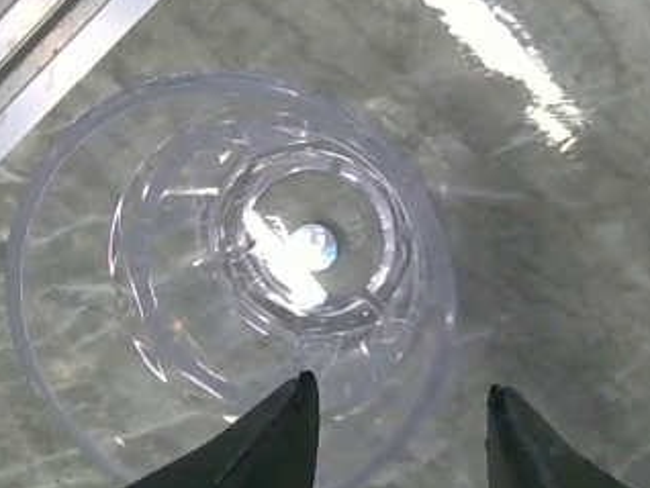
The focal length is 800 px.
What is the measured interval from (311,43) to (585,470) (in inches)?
6.30

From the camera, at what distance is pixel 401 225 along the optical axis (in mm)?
230

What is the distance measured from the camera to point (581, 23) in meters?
0.213

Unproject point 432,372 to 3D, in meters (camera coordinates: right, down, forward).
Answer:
(0.032, 0.038, 0.235)

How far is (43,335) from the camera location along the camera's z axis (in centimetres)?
25.6

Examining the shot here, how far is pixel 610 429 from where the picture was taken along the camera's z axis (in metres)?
0.228

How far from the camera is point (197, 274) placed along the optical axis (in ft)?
0.800

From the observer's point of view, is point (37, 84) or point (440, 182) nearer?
point (440, 182)

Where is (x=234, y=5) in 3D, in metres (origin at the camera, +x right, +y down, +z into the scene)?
(-0.024, -0.065, 0.230)

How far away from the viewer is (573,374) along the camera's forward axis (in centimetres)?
22.8

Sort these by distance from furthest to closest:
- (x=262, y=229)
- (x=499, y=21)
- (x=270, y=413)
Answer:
(x=262, y=229)
(x=499, y=21)
(x=270, y=413)

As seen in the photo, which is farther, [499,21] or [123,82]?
[123,82]

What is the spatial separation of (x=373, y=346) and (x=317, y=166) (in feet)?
0.180

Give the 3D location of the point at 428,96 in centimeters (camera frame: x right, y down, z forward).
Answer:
(2.9, -4.1, 22.4)

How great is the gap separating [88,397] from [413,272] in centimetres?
10.9

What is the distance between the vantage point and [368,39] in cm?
22.4

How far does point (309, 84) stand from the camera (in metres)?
0.229

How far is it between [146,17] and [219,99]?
30mm

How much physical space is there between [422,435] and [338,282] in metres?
0.054

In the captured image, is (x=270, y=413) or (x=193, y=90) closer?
(x=270, y=413)

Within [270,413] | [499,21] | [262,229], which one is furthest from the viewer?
[262,229]

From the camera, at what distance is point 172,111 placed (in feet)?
0.779
